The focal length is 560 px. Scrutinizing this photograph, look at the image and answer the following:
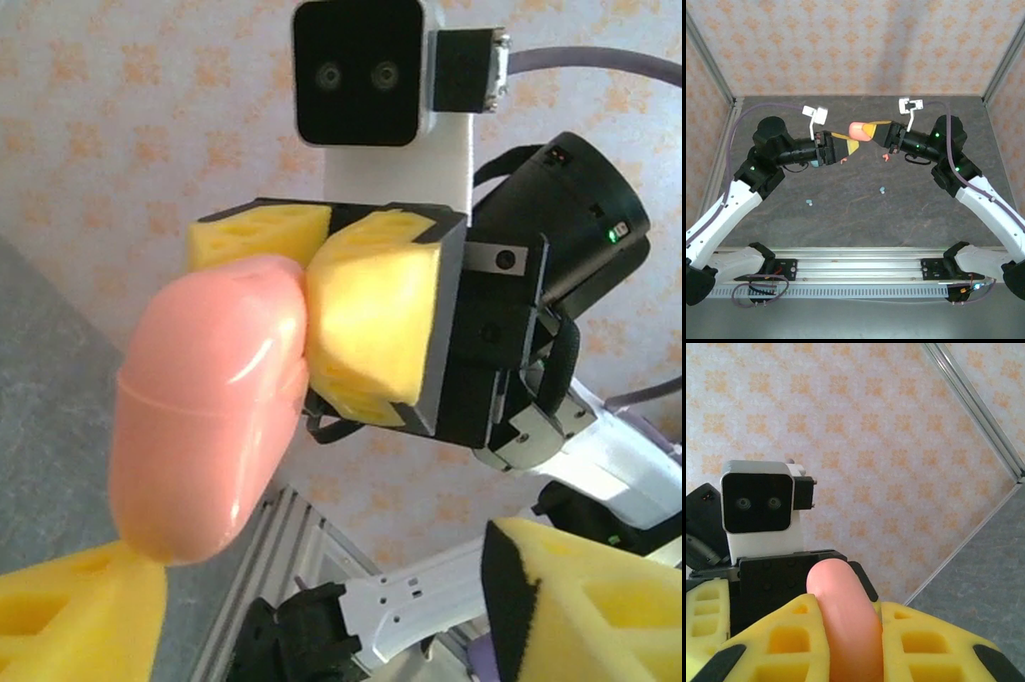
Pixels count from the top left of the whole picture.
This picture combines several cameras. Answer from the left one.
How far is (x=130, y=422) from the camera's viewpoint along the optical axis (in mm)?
74

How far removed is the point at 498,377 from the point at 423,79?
90 millimetres

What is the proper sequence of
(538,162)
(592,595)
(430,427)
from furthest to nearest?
(538,162)
(430,427)
(592,595)

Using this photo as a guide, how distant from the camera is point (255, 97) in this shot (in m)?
0.666

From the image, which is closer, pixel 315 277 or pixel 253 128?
pixel 315 277

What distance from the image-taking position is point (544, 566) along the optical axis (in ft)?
0.244

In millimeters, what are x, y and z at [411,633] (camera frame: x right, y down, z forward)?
(57, 238, 455)

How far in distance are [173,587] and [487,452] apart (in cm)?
41.2

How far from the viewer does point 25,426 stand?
54.4cm

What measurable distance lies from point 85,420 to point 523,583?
0.621 meters

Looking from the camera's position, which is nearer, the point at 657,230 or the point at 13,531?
the point at 13,531

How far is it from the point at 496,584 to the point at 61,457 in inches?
22.20

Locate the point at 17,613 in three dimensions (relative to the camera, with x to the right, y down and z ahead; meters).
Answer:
(-0.042, 0.035, 0.069)

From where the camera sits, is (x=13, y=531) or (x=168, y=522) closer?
(x=168, y=522)

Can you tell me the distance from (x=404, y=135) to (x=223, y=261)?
84mm

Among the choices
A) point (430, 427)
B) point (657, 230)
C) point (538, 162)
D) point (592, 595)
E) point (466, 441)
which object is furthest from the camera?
point (657, 230)

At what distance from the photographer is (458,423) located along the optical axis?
16.9 centimetres

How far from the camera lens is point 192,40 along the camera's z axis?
0.654 meters

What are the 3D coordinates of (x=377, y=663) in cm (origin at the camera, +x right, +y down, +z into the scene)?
(3.0, 26.5, 45.8)

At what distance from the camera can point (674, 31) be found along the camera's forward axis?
603 millimetres

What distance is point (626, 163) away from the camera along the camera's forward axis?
65.0 cm

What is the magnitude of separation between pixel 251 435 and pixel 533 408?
0.215 meters

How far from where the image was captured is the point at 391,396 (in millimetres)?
115
